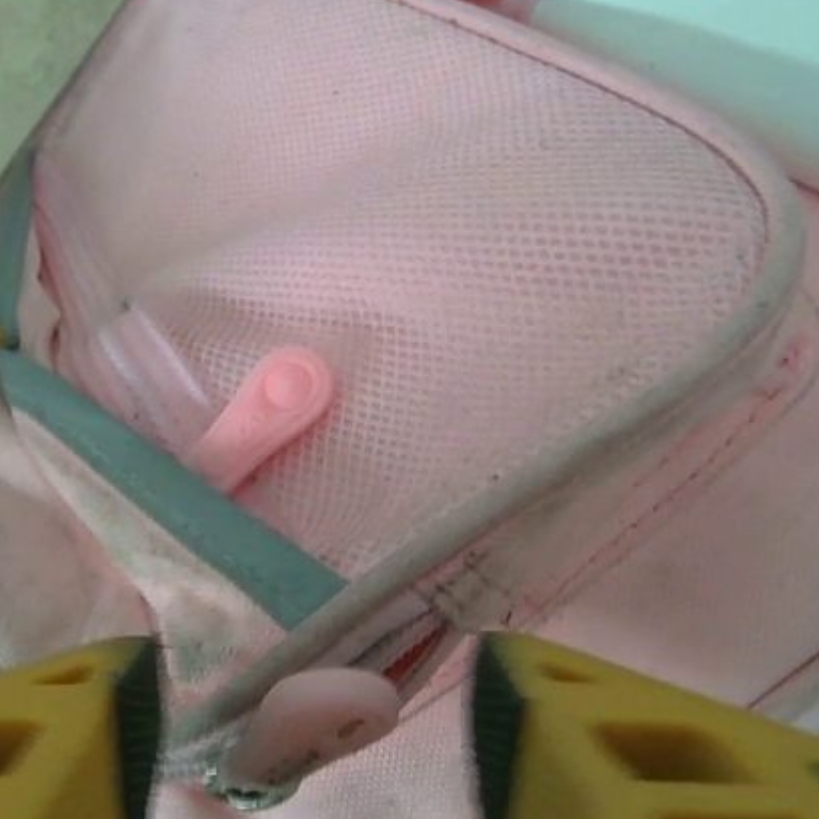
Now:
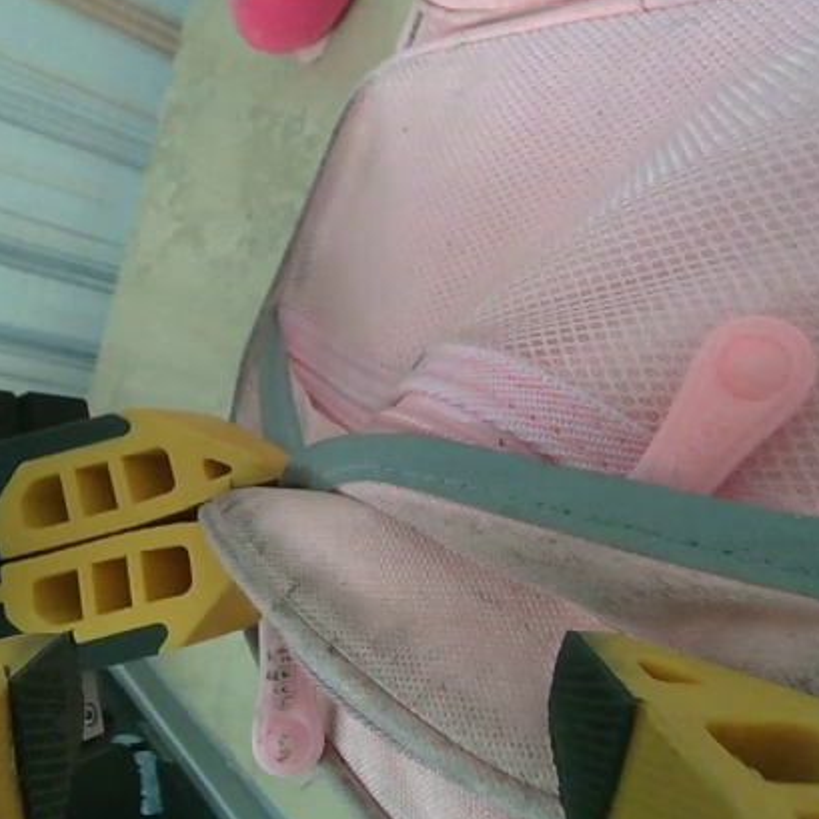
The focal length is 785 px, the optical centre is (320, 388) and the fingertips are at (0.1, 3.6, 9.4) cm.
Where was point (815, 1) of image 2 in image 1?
[502, 68]
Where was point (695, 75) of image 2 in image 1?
[409, 91]
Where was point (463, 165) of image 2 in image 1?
[224, 95]
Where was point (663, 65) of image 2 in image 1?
[392, 68]
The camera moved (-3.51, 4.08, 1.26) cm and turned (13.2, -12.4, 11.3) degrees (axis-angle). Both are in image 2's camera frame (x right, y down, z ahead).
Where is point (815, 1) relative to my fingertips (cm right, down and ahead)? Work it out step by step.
Match in image 1: (502, 68)
Lens distortion: small
With the camera's turn undone = (502, 68) rotated by (-13.2, 12.4, -11.3) degrees = (622, 204)
Disparity in y = 204 - 1 = 203 px
Pixels from centre = 204 - 388 = -184 px
Depth = (focal length * move down - pixels from centre * move ahead) / disparity = (785 * 4.08 - (-184) * 1.26) / 203 = (3202.8 - (-231.84)) / 203 = 3434.64 / 203 = 16.9 cm
Right of the camera ~ 10.8 cm
Down from the camera ~ -8.5 cm
From the fingertips = (right, down, depth) - fingertips = (10.8, -8.5, 16.9) - (0.1, 3.6, 9.4) = (10.7, -12.1, 7.5) cm
Would closing now pinch that exact spot? no
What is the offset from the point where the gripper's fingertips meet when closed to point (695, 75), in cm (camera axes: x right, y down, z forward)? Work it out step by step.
Match in image 1: (409, 91)
Lens distortion: small
With the camera's turn undone = (409, 91) rotated by (-13.2, 12.4, -11.3) degrees = (534, 248)
Disparity in y = 248 - 75 = 173 px
Pixels from centre = 248 - 388 = -140 px
Depth = (focal length * move down - pixels from centre * move ahead) / disparity = (785 * 4.08 - (-140) * 1.26) / 173 = (3202.8 - (-176.4)) / 173 = 3379.2 / 173 = 19.5 cm
Right of the camera ~ 9.4 cm
Down from the camera ~ -7.9 cm
From the fingertips = (right, down, depth) - fingertips = (9.4, -7.9, 19.5) - (0.1, 3.6, 9.4) = (9.3, -11.5, 10.1) cm
Would closing now pinch that exact spot? no
